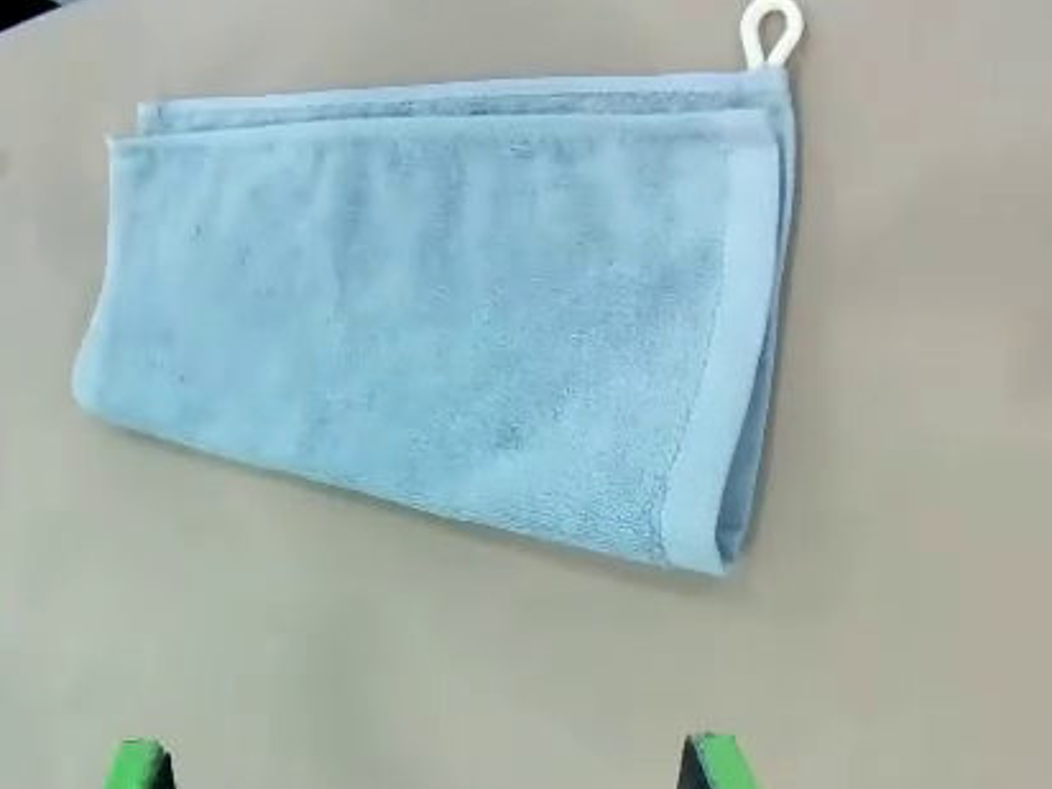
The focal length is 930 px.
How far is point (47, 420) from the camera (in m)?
0.550
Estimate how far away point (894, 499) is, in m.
0.269
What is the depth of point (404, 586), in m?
0.394
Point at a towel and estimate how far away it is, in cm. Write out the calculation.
Location: (453, 307)
Opposite edges: (404, 508), (465, 83)
Apparent size = √((465 − 404)² + (508 − 83)²) = 429 px
True size ≈ 17.7 cm
Depth = focal length × true size ÷ apparent size = 930 × 17.7 ÷ 429 = 38.4 cm
